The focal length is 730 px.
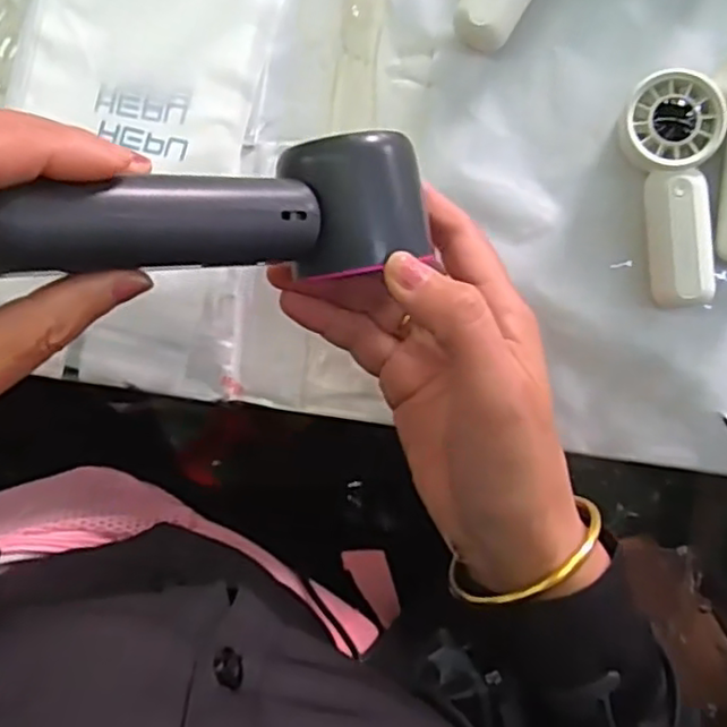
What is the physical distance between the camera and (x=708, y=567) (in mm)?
884

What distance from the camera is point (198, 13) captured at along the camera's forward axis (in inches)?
14.54

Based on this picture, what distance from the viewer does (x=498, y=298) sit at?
0.288m

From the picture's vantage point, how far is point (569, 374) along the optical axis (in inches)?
14.28

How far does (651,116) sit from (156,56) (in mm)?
252

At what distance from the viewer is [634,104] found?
1.042 ft

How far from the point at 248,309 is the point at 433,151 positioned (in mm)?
123

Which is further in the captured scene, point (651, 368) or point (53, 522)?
point (53, 522)

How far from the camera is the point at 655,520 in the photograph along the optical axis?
3.413 ft

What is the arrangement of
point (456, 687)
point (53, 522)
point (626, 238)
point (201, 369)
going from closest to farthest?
point (456, 687), point (626, 238), point (201, 369), point (53, 522)

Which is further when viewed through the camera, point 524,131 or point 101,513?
point 101,513

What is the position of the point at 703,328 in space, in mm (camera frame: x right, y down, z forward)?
(170, -17, 350)

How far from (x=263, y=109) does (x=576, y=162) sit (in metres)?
0.163

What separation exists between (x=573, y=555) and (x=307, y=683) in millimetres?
104

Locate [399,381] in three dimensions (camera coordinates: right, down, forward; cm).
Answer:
(1.7, 0.6, 32.5)

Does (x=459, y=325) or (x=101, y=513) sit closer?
(x=459, y=325)

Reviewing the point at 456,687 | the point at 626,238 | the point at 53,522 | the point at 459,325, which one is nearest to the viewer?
the point at 459,325

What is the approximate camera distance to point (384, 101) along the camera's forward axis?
1.188 ft

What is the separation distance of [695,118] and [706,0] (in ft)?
0.258

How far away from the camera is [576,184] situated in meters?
0.352

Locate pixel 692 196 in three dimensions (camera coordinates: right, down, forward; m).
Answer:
(0.152, -0.077, 0.317)

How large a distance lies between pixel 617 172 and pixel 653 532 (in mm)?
824

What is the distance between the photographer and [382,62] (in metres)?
0.361
